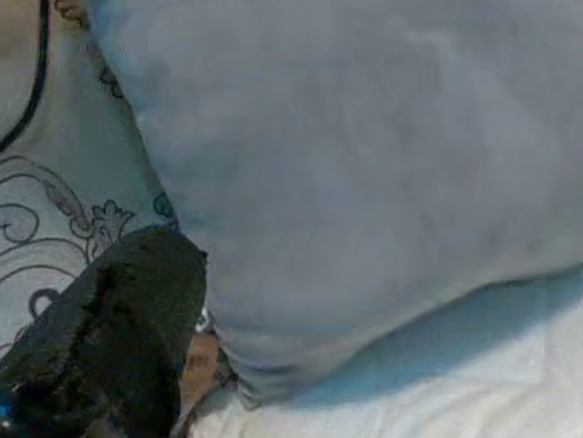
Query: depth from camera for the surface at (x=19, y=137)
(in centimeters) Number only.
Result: 33.5
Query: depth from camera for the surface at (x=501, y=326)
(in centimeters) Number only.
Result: 35.8
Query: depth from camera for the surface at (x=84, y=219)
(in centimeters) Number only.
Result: 34.9
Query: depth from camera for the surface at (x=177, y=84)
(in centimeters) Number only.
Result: 30.0
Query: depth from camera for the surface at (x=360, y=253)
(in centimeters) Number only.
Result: 31.8
